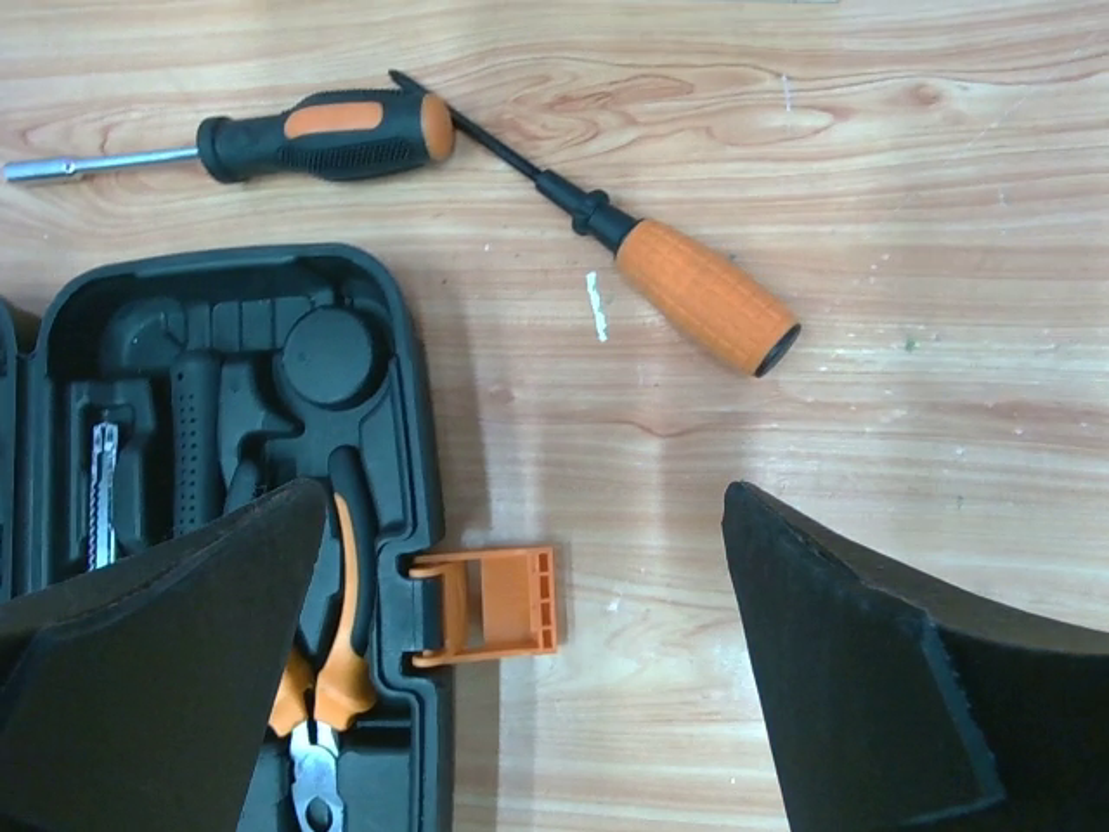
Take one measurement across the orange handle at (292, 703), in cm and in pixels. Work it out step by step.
True size ≈ 2.4 cm
Endpoints: (283, 735), (306, 660)
Size in the image = √((306 - 283)² + (735 - 660)²) = 78 px
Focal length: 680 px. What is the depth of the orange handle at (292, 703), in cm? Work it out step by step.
Distance from the camera = focal length × true size / size in the image = 680 × 2.4 / 78 = 20.9 cm
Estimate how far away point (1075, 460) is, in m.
0.21
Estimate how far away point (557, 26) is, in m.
0.26
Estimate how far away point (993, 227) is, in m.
0.23
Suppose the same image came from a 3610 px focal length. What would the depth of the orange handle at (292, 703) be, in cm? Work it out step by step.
Distance from the camera = focal length × true size / size in the image = 3610 × 2.4 / 78 = 111.1 cm
